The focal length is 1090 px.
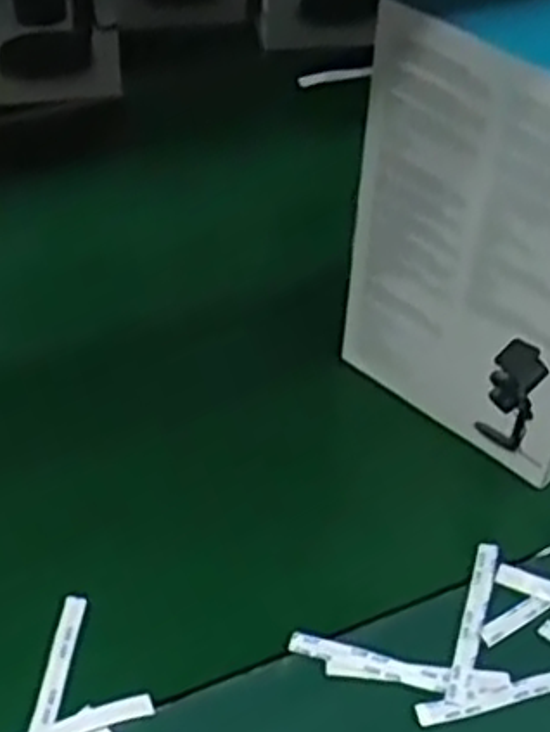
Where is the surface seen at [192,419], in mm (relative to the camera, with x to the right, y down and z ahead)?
(-54, 36, 720)

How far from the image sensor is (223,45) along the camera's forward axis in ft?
3.089

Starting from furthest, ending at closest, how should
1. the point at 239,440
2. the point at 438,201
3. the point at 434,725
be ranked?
1. the point at 239,440
2. the point at 438,201
3. the point at 434,725

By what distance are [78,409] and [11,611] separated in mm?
148

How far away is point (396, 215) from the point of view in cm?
57.4

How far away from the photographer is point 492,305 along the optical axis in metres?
0.555

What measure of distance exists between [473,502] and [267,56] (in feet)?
1.491

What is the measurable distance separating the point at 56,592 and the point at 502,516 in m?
0.309

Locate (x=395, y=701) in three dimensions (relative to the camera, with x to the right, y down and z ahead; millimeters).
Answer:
(56, 157, 496)

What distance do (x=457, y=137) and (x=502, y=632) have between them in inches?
9.38

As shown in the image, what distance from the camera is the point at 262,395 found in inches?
27.41

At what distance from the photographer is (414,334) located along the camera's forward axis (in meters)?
0.611

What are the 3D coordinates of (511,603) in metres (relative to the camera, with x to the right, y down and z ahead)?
(0.120, 0.120, 0.541)

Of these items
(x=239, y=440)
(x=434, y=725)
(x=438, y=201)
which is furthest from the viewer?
(x=239, y=440)

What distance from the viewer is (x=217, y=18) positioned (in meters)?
0.934

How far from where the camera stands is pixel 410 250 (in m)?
0.577

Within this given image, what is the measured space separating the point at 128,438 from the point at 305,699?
0.286 m

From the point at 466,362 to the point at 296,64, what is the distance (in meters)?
0.405

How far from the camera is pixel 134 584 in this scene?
28.55 inches

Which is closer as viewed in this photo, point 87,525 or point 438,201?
point 438,201

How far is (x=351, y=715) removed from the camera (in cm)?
49.1
